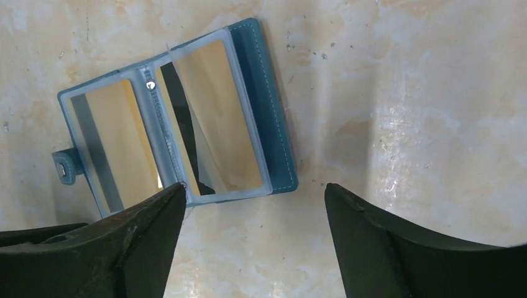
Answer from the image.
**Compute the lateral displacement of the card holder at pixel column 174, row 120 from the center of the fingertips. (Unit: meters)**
left: 0.052

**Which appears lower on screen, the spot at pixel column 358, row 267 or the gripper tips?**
the spot at pixel column 358, row 267

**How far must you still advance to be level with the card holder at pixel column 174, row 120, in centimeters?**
4.3

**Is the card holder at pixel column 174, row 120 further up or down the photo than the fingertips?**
up

